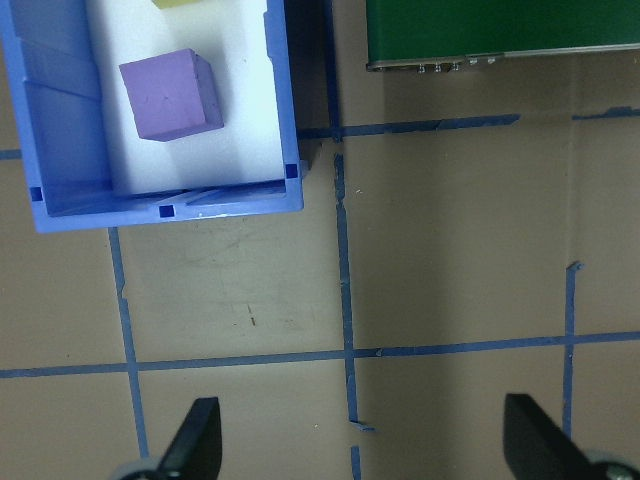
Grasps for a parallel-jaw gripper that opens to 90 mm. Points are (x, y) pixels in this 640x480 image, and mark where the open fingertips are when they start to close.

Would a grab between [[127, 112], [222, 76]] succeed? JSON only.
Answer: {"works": true}

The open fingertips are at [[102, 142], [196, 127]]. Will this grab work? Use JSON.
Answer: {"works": false, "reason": "finger_hits_object"}

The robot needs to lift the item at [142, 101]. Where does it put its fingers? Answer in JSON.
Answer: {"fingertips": [[128, 108], [224, 91]]}

